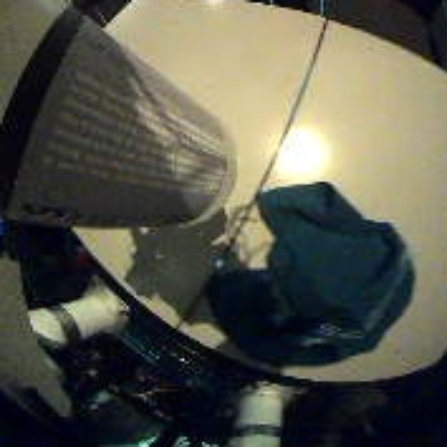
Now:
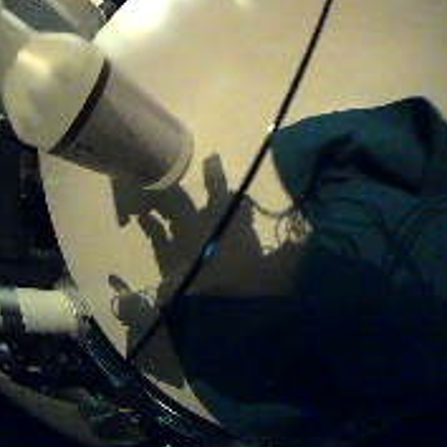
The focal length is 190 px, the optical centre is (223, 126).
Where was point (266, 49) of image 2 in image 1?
[254, 137]
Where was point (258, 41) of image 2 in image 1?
[249, 129]
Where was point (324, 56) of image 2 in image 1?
[286, 148]
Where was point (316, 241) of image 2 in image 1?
[276, 242]
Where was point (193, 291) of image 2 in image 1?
[219, 270]
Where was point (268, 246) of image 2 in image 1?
[255, 244]
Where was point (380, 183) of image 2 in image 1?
[303, 220]
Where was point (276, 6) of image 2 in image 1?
[262, 97]
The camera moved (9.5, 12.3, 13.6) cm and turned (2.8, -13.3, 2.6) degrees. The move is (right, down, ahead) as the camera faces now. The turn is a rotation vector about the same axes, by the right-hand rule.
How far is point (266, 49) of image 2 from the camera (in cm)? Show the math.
In image 1: (254, 137)
Lens distortion: too large to triangulate
Estimated depth ~ 20.9 cm
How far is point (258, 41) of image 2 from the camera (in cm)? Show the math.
In image 1: (249, 129)
Lens distortion: too large to triangulate
Estimated depth ~ 22.1 cm
